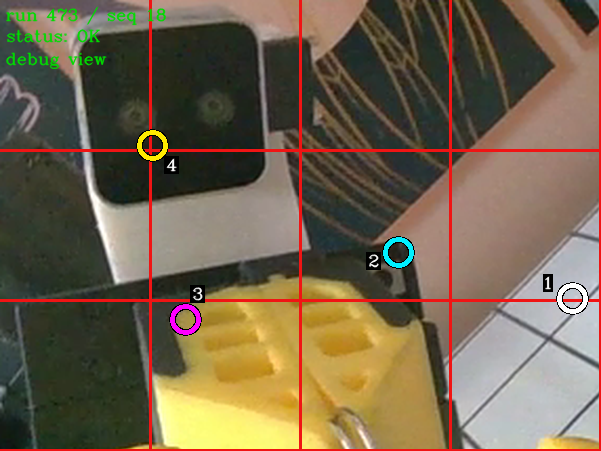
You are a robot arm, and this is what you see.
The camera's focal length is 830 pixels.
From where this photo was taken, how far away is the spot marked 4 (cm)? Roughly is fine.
20 centimetres
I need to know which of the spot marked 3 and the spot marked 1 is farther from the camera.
the spot marked 1
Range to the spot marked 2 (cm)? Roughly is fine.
23 centimetres
